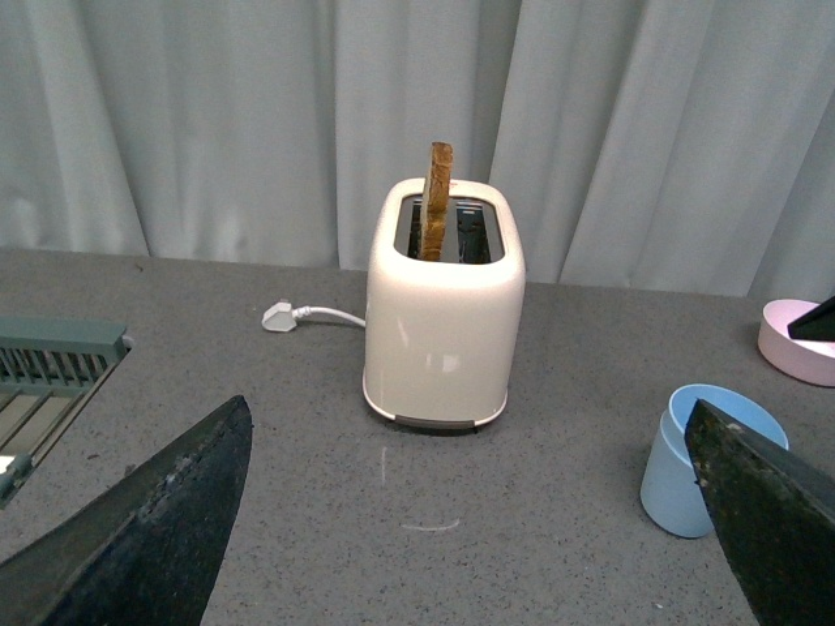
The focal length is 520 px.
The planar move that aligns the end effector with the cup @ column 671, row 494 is 7.1 inches right and 9.4 inches down.
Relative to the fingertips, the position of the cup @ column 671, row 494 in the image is lower.
